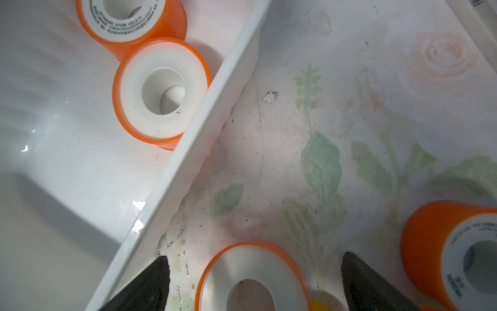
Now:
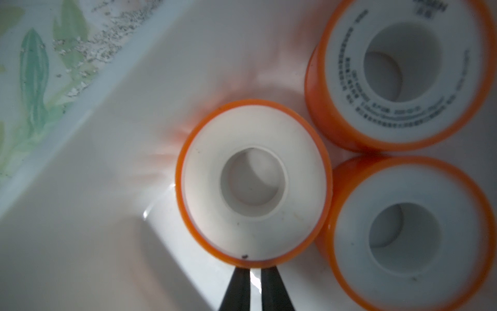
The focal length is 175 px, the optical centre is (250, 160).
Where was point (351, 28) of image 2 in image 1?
out of view
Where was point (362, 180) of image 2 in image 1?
[126, 67]
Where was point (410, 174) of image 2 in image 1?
[149, 52]
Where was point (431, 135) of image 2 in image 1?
[151, 28]
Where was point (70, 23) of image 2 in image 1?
out of view
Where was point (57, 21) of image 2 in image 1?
out of view
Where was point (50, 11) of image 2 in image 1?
out of view
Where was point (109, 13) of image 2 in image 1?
out of view
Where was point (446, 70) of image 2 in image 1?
out of view
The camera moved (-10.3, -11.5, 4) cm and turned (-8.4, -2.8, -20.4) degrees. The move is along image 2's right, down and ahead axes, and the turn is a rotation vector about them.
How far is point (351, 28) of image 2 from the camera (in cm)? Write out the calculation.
Match in image 1: out of view, so can't triangulate
Depth ≈ 7.3 cm
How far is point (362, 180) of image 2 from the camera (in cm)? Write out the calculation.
Match in image 1: (126, 67)
Lens distortion: small, but non-square pixels can throw off triangulation
Depth ≈ 7.8 cm
